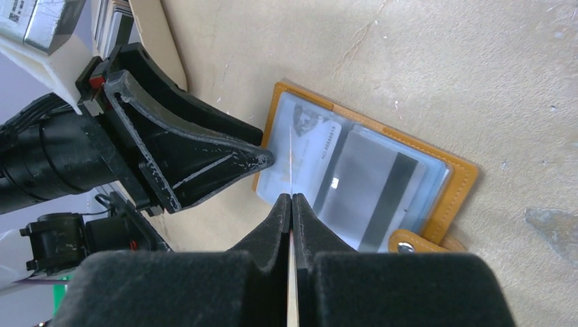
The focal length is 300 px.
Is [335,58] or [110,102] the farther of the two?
[335,58]

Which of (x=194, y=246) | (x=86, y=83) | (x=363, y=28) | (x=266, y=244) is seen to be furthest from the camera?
(x=194, y=246)

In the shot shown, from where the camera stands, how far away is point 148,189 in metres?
0.200

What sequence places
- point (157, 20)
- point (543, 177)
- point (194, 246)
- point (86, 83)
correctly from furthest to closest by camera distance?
point (194, 246) → point (157, 20) → point (86, 83) → point (543, 177)

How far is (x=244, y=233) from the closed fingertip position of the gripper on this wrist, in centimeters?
17.3

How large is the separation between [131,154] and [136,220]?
371 mm

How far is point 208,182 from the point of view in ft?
0.724

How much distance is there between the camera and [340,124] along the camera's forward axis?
0.200 meters

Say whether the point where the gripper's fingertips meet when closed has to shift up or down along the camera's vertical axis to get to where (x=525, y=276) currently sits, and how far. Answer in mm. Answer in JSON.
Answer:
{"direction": "down", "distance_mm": 39}

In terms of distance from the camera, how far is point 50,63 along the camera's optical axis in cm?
15.1

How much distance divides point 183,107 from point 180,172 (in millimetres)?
51

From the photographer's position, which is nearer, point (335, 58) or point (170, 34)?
point (335, 58)

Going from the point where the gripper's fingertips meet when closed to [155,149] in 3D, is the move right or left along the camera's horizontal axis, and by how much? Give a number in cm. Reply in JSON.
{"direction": "left", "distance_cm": 8.8}

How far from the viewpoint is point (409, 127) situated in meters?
0.177

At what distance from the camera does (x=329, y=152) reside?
0.682ft

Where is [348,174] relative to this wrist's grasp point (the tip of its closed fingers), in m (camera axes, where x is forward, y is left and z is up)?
(0.050, -0.038, 0.011)

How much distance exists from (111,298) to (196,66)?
1.105 feet

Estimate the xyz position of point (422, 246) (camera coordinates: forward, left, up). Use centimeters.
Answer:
(16.4, -7.1, -4.3)

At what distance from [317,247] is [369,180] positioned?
0.117 metres

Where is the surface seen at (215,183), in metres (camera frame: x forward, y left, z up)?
(0.223, 0.059, -0.011)

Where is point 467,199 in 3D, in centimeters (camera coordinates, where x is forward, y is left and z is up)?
(16.1, -9.4, -1.7)

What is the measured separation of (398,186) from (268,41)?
16.2 cm

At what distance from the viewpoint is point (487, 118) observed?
0.491 feet

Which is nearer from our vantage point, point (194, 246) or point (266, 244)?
point (266, 244)

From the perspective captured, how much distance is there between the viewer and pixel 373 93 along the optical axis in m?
0.191

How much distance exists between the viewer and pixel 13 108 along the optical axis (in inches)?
22.45
